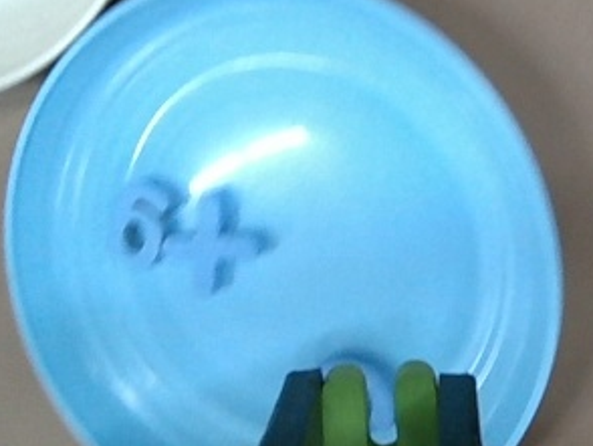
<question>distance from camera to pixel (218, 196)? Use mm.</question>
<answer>286mm</answer>
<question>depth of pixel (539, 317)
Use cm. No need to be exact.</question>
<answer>24cm</answer>
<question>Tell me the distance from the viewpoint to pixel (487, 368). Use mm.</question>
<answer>259mm</answer>
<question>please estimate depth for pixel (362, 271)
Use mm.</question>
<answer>275mm</answer>
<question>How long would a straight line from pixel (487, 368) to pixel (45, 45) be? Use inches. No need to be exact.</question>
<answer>7in</answer>
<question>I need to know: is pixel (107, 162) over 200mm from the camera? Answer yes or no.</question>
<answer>yes</answer>
